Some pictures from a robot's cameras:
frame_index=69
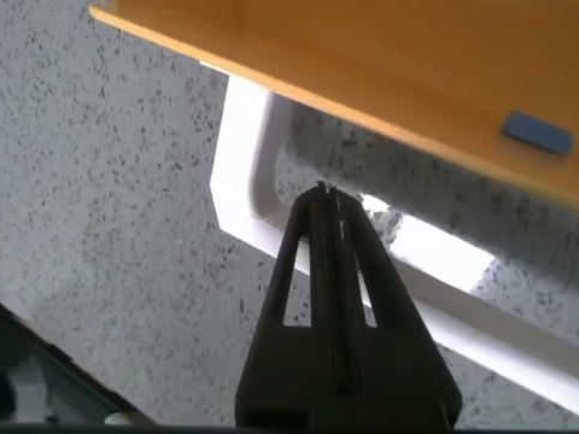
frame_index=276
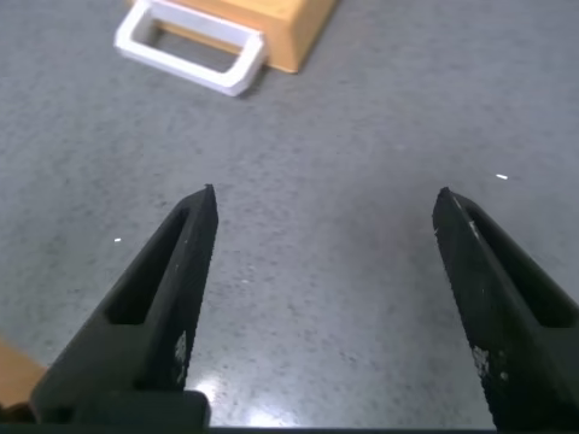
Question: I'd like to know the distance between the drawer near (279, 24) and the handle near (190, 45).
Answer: The distance is about 5.5 inches.

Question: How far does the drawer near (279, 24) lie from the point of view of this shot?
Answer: 13.1 inches from the camera.

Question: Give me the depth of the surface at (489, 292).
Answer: Around 3.6 inches.

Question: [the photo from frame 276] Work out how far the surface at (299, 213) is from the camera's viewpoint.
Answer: That's 14.0 inches.

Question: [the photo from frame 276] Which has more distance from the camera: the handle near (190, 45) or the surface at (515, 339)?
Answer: The handle near (190, 45), I'd say.

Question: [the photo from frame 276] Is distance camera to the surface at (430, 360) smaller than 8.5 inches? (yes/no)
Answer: no

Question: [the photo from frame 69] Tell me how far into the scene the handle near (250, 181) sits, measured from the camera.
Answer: 6.7 inches from the camera.

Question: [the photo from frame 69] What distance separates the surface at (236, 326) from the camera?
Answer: Close to 8.6 inches.

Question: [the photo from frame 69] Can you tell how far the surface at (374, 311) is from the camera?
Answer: It's roughly 3.7 inches from the lens.

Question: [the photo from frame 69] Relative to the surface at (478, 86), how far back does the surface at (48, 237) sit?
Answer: I'd say 5.9 inches.

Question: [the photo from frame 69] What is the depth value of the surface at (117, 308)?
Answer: Somewhere near 10.5 inches.

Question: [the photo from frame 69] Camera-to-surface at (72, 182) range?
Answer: About 9.5 inches from the camera.

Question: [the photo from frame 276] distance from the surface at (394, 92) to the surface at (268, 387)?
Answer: Looks like 11.5 inches.

